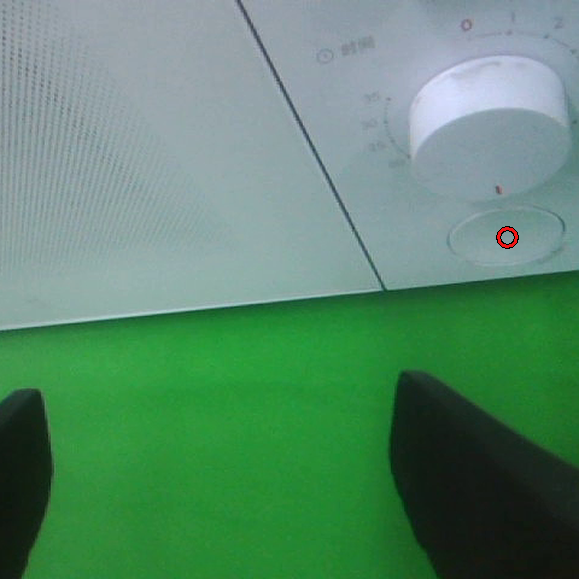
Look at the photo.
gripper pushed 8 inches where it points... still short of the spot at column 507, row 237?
No.
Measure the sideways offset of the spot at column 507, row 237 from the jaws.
4.0 inches right.
